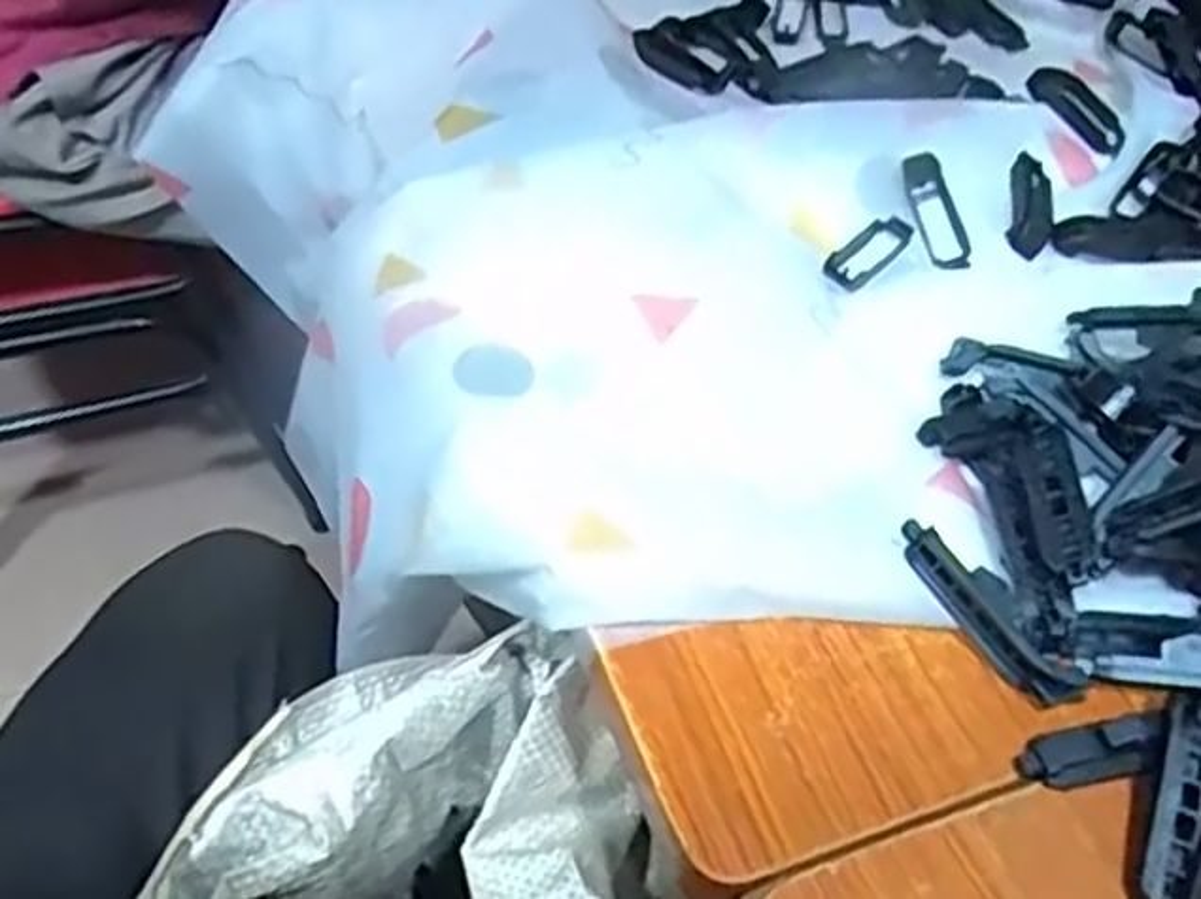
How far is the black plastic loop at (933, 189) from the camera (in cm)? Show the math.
Opposite edges: (912, 155), (956, 269)
True span ≈ 5.3 cm
Span in pixels = √((956 − 912)² + (269 − 155)²) = 122 px
Focal length ≈ 1180 px
Distance from the camera = focal length × true span ÷ span in pixels = 1180 × 5.3 ÷ 122 = 51.3 cm
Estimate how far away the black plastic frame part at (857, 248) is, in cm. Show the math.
Opposite edges: (834, 282), (905, 222)
True span ≈ 4.0 cm
Span in pixels = √((905 − 834)² + (282 − 222)²) = 93 px
Distance from the camera = focal length × true span ÷ span in pixels = 1180 × 4.0 ÷ 93 = 50.8 cm
